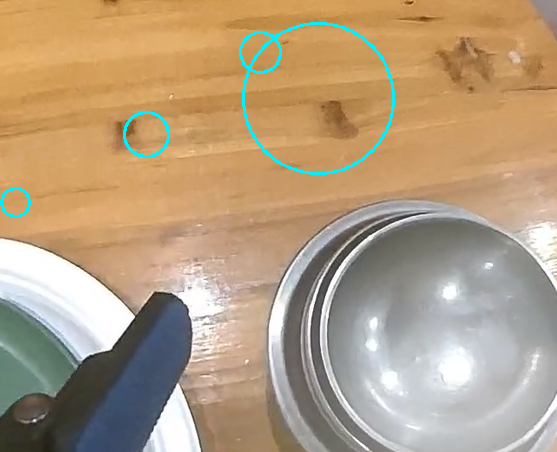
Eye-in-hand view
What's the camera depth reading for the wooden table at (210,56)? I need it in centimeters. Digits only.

35.6

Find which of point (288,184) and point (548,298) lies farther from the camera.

point (288,184)

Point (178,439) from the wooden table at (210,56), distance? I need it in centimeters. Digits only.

24.8

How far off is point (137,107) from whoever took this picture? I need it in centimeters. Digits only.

33.0

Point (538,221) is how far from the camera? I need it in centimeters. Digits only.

33.1

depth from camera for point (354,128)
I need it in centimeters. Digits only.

34.5

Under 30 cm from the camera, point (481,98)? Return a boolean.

False

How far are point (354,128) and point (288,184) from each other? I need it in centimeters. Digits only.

6.5

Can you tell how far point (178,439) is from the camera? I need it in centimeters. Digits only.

23.2

